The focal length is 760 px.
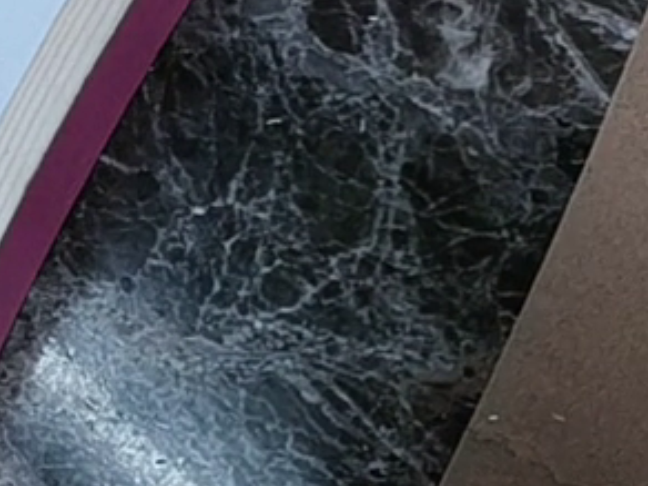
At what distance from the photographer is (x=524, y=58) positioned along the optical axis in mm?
139

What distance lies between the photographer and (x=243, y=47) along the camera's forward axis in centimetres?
15.1

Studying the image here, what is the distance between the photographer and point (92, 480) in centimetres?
15.5

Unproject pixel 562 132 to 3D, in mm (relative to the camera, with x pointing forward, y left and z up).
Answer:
(137, -44, 21)

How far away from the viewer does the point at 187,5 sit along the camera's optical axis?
0.151 meters

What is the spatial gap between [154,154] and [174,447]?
0.198 ft

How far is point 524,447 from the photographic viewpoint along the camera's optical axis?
0.132m

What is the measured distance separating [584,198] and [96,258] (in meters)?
0.099

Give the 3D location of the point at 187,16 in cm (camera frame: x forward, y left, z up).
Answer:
(15.4, 2.9, 4.7)

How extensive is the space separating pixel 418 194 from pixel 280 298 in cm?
3.3

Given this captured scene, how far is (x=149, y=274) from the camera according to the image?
153 millimetres

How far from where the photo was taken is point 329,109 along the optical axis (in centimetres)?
14.6

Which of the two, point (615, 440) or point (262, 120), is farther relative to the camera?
point (262, 120)

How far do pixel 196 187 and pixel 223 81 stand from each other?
0.022 meters

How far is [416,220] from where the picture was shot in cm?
14.2

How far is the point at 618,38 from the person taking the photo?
0.135 m

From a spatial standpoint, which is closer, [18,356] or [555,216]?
[555,216]

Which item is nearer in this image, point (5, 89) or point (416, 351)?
point (416, 351)

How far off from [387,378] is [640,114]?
6.8 cm

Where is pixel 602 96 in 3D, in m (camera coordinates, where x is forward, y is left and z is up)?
(0.135, -0.052, 0.028)
